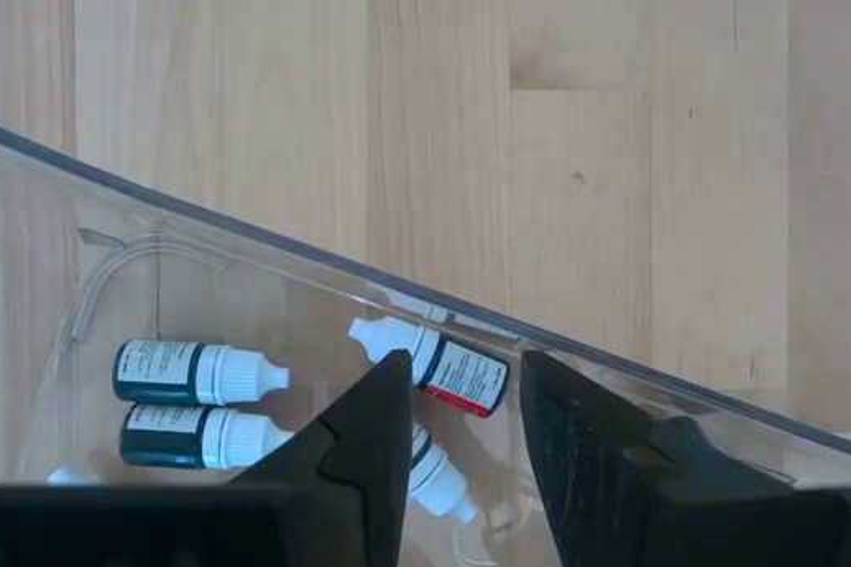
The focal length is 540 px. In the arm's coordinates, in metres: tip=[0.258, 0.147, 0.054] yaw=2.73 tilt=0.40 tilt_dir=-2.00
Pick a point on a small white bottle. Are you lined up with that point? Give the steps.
Small white bottle: pixel (173, 436)
Spot straight below the gripper: (445, 365)
Gap right in the image ≈ -0.076 m
Gap up in the image ≈ -0.020 m
Image right, in the arm's axes = (cos(yaw), sin(yaw)) = (cos(2.73), sin(2.73)) = (-0.916, 0.400)
Image up, in the arm's axes = (-sin(yaw), cos(yaw)) = (-0.400, -0.916)
Move = gap right × image right + gap up × image up = -0.076 × (-0.916, 0.400) + (-0.020) × (-0.400, -0.916) = (0.078, -0.012) m
New position = tip + move = (0.258, 0.147) + (0.078, -0.012) = (0.336, 0.135) m
Length of the move = √(0.078² + (-0.012)²) = 0.079 m
Lined up (within 0.02 m)? 0.079 ≥ 0.02, so no
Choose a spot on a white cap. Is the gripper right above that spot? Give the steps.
White cap: pixel (242, 434)
Spot straight below the gripper: (445, 365)
Gap right in the image ≈ -0.057 m
Gap up in the image ≈ -0.019 m
Image right, in the arm's axes = (cos(yaw), sin(yaw)) = (cos(2.73), sin(2.73)) = (-0.916, 0.400)
Image up, in the arm's axes = (-sin(yaw), cos(yaw)) = (-0.400, -0.916)
Move = gap right × image right + gap up × image up = -0.057 × (-0.916, 0.400) + (-0.019) × (-0.400, -0.916) = (0.060, -0.005) m
New position = tip + move = (0.258, 0.147) + (0.060, -0.005) = (0.318, 0.142) m
Length of the move = √(0.060² + (-0.005)²) = 0.060 m
Lined up (within 0.02 m)? 0.060 ≥ 0.02, so no
